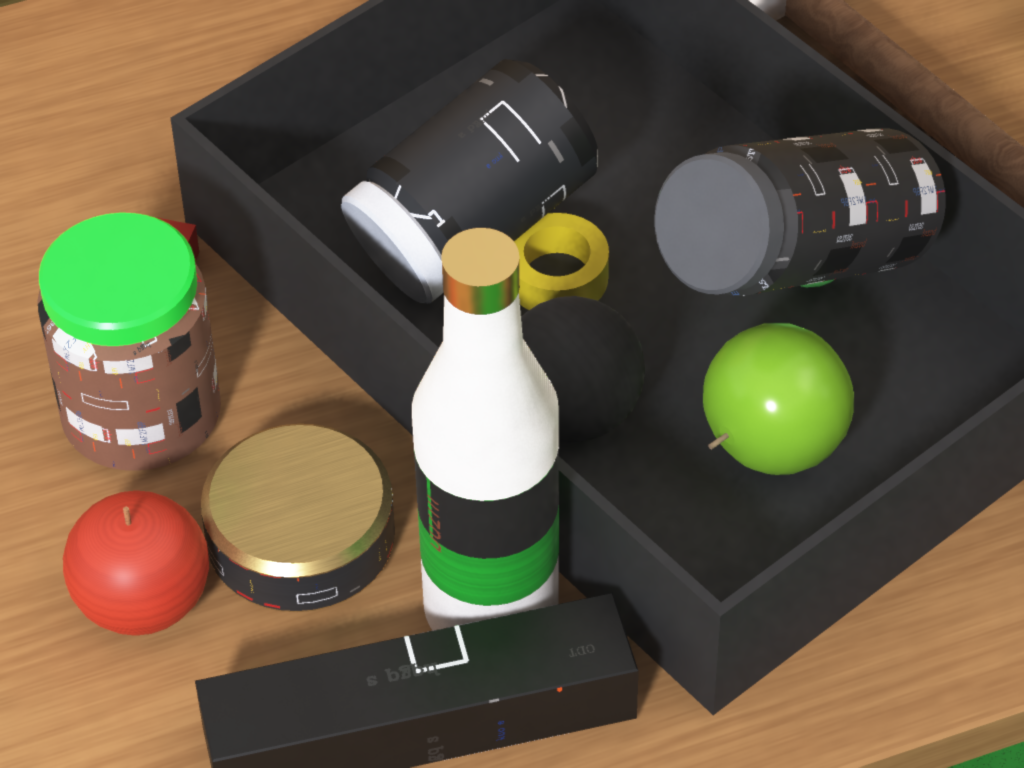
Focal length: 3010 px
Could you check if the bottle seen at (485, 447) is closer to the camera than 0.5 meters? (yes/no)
no
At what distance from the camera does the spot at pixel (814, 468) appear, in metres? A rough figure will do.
1.4 meters
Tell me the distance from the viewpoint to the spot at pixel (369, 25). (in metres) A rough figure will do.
1.5 meters
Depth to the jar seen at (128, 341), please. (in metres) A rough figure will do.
1.3 meters
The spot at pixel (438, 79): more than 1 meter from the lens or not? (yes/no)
yes
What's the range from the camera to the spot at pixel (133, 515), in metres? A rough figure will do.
1.3 meters
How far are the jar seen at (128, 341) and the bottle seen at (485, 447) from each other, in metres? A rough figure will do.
0.2 meters
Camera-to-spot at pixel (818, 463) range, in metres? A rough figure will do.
1.4 meters
